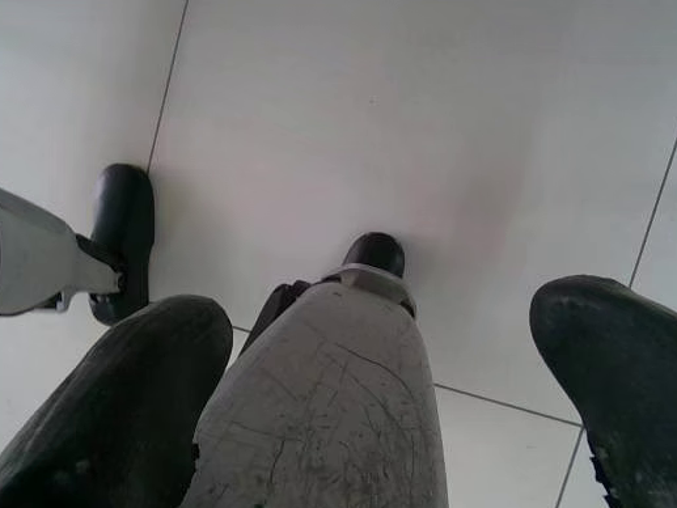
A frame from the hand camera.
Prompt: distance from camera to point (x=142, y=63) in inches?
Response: 23.2

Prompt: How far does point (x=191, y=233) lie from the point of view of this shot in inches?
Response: 23.5

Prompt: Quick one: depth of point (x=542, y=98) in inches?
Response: 21.4

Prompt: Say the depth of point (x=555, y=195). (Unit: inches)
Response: 21.6

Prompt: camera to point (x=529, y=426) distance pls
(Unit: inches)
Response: 22.9

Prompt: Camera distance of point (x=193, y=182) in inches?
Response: 23.4

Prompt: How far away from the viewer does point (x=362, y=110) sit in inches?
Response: 22.3

